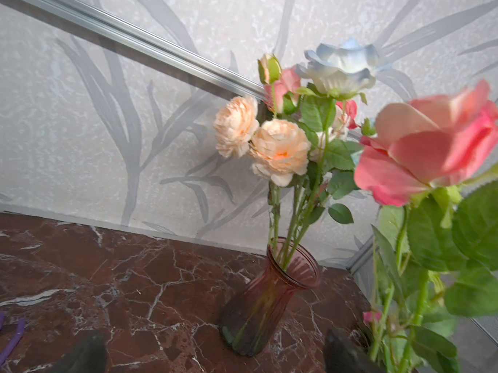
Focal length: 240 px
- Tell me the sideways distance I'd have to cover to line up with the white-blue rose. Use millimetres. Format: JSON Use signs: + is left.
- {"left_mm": -131}
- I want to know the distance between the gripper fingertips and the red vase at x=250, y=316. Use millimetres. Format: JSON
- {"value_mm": 374}
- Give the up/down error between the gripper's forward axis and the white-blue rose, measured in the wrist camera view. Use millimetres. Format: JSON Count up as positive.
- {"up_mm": 90}
